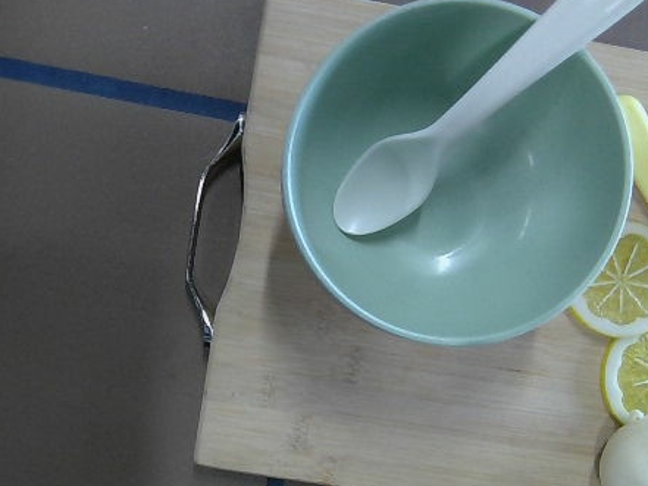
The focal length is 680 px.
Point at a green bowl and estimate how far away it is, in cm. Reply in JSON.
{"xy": [468, 212], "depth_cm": 31.8}
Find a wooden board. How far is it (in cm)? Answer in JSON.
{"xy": [409, 417], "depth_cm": 34.4}
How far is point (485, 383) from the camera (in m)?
0.345
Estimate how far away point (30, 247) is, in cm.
33.9
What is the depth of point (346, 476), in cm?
34.4
